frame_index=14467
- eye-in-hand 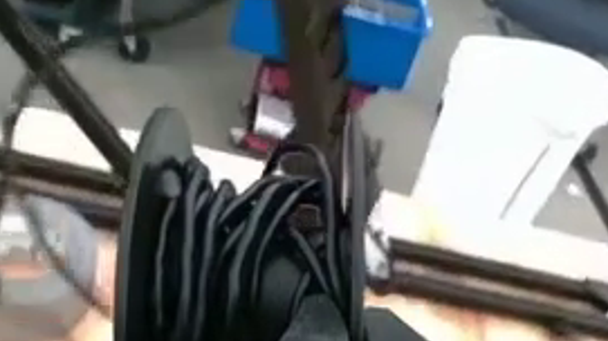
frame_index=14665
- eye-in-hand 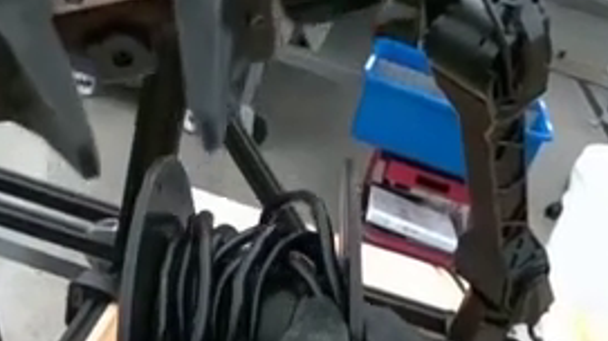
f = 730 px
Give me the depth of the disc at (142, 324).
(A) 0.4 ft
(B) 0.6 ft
A
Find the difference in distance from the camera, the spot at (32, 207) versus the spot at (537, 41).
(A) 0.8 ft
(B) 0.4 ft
A
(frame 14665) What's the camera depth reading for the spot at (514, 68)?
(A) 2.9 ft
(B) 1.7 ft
B
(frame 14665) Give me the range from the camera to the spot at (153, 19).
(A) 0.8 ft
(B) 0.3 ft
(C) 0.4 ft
A
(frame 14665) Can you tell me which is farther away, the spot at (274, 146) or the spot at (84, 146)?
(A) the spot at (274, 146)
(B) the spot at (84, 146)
A
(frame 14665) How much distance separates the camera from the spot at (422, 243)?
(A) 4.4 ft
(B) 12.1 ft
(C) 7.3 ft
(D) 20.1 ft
C
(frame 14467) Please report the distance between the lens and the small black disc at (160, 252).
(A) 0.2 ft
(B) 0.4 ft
B
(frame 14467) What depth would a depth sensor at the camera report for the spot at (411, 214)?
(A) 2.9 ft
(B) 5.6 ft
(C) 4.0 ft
A
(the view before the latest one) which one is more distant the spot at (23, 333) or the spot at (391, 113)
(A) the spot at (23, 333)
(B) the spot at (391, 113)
B
